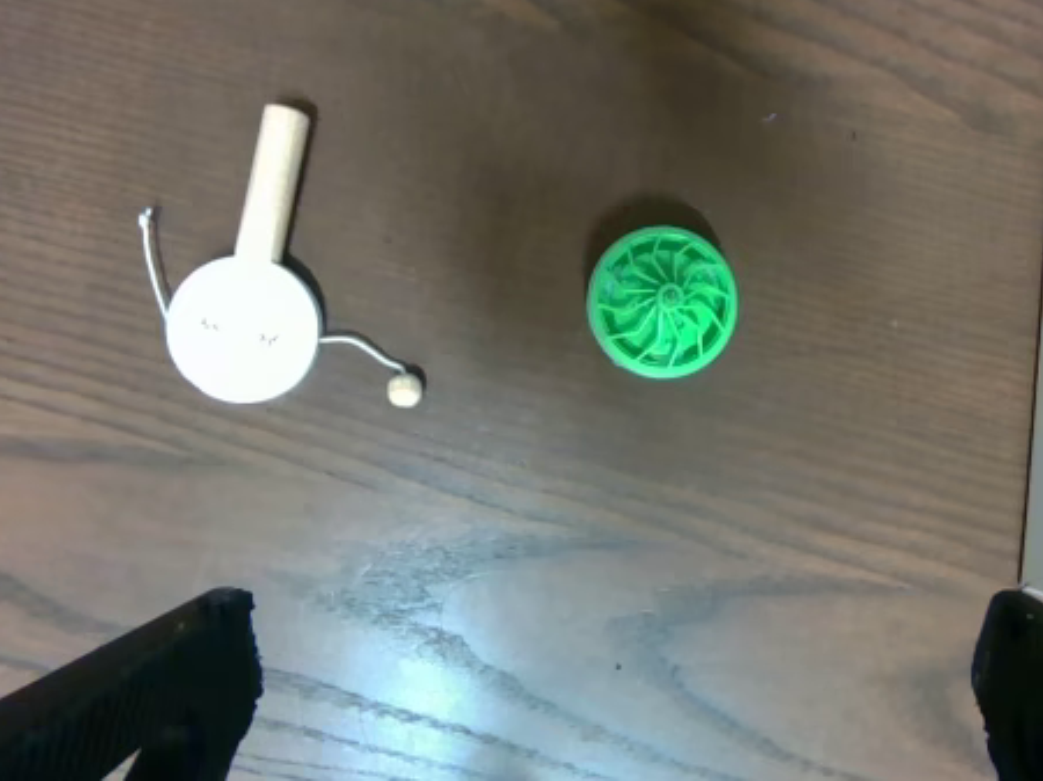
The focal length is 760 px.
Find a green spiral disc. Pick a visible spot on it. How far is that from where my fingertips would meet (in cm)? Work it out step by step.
Where the fingertips would meet: at (598, 632), depth ≈ 9.5 cm
Green spiral disc: at (664, 295), depth ≈ 25.2 cm
Ahead = object depth − fingertip depth = 25.2 − 9.5 = 15.7 cm
Right of the fingertips ≈ 2.0 cm
Down from the fingertips ≈ -5.7 cm
Total distance = √(ahead² + right² + down²) = √(15.7² + 2.0² + (-5.7)²) = 16.8 cm
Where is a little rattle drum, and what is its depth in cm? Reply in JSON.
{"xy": [242, 314], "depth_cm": 25.7}
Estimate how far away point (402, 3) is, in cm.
27.5
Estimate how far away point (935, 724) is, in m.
0.287
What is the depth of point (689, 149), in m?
0.284
